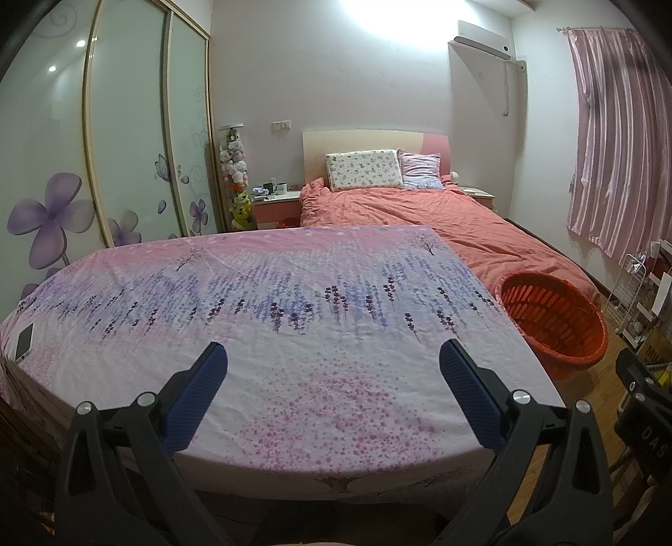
By my estimate, pixel [291, 187] is 2.39 metres from the camera.
Pixel [197, 164] appears at a camera distance of 1.77 metres.
From where the picture was taken, pixel [486, 244] is about 1.18 metres away.
Seen from the camera, pixel [184, 193] lies at a depth of 1.57 metres.
By my estimate, pixel [429, 291] is 0.41 metres from the camera.
Between pixel [184, 193] and pixel [407, 194], the distance is 1.74 metres.
